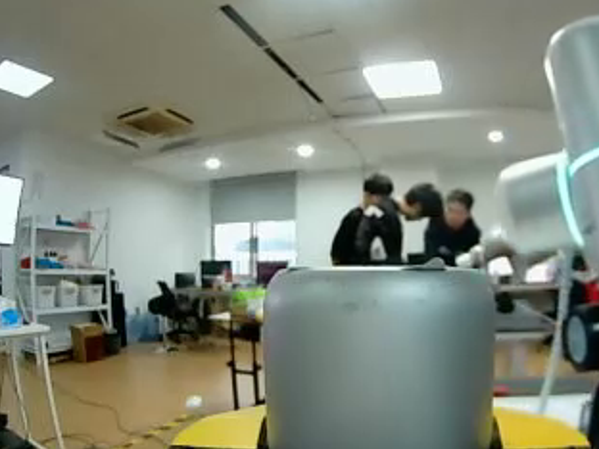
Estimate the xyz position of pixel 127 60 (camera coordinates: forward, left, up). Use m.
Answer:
(2.870, 1.428, 1.282)

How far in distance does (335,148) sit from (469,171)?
1.70 meters

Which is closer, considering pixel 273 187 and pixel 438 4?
pixel 438 4

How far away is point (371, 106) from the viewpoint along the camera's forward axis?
391.8cm

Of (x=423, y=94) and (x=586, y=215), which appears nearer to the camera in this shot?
(x=586, y=215)

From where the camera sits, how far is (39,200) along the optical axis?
160.42 inches

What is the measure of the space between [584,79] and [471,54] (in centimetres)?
303.3

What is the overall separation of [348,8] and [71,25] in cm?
192.1

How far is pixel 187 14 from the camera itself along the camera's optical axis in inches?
93.14

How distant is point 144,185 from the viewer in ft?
17.75

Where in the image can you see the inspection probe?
[379, 396]

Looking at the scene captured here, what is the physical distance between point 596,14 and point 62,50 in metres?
3.83

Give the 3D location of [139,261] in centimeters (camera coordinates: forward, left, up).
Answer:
(527.0, 221.8, -48.4)

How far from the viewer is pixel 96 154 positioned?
4.76 meters

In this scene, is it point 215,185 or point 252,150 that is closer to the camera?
point 252,150

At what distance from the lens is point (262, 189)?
18.992ft

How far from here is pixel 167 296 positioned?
186.94 inches

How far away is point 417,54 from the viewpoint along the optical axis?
286.9 centimetres
